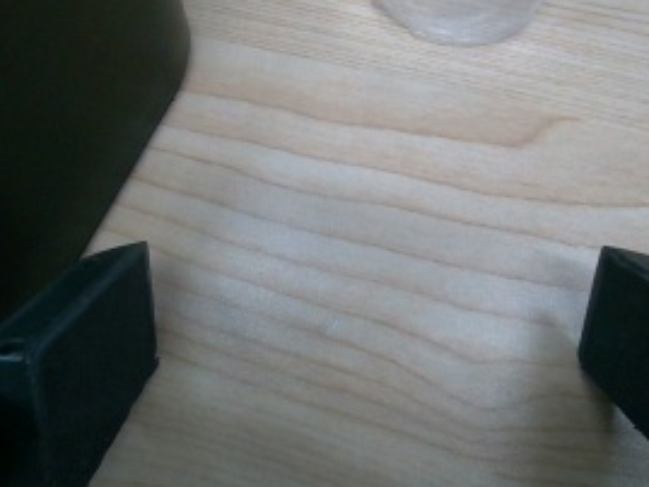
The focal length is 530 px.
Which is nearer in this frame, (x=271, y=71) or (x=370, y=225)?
(x=370, y=225)

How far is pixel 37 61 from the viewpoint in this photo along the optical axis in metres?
0.08

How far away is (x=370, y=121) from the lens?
0.420 ft

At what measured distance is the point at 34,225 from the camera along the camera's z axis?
9.1 centimetres

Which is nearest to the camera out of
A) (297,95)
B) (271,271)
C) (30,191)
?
(30,191)

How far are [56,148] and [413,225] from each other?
0.235ft

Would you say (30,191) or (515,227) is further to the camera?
(515,227)

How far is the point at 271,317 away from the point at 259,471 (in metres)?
0.03

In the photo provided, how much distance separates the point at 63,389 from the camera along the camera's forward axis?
0.06 metres

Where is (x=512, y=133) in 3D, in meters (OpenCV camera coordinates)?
(0.045, -0.026, 0.126)

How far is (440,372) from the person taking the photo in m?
0.10

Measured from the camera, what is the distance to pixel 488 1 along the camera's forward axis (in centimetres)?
14.7

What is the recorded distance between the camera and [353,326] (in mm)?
103

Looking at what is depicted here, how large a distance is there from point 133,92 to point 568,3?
0.395 feet

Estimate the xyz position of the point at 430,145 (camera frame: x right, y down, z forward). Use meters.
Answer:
(0.025, -0.023, 0.125)

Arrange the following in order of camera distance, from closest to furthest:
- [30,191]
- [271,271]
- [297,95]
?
1. [30,191]
2. [271,271]
3. [297,95]

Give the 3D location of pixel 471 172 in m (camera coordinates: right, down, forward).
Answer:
(0.034, -0.016, 0.121)

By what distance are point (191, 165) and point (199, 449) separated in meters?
0.06

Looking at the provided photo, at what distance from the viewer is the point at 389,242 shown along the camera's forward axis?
112 millimetres

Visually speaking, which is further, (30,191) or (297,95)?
(297,95)

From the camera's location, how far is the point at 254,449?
0.303ft

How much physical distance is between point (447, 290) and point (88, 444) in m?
0.07
